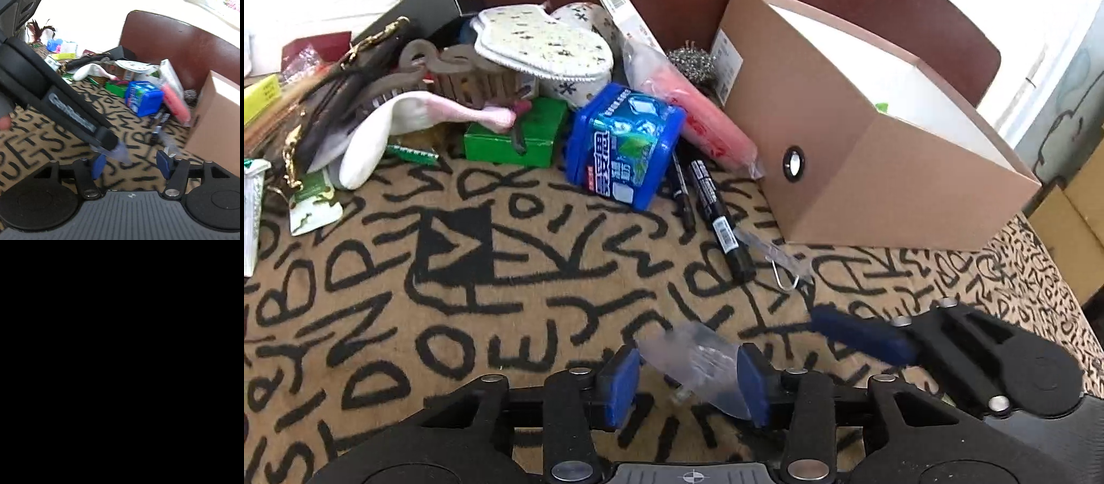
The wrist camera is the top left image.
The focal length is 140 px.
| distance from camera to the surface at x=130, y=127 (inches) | 9 |
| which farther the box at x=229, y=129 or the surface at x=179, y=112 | surface at x=179, y=112 |
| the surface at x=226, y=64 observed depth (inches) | 12 |
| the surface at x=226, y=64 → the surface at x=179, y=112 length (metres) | 0.26 |
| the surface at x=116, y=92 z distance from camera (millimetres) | 321 |
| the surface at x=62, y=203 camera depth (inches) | 2 |
